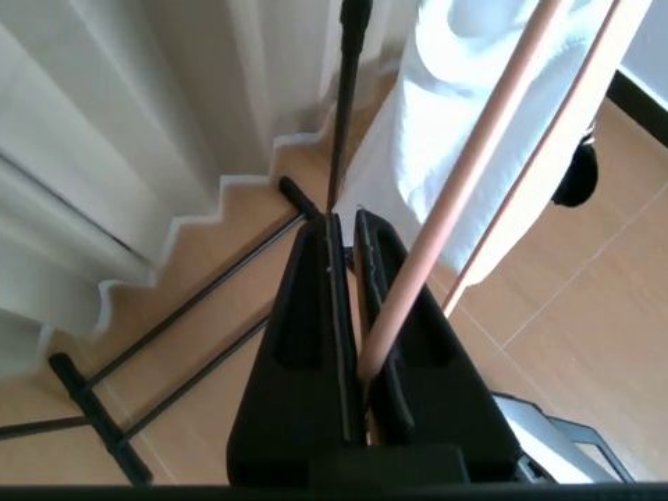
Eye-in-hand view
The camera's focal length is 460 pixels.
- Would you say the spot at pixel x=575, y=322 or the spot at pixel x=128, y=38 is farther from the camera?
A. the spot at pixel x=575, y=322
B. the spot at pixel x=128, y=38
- A. the spot at pixel x=575, y=322
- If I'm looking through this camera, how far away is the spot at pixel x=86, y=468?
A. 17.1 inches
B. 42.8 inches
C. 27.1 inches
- B. 42.8 inches
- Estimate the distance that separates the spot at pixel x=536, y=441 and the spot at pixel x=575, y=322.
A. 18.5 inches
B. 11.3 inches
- A. 18.5 inches
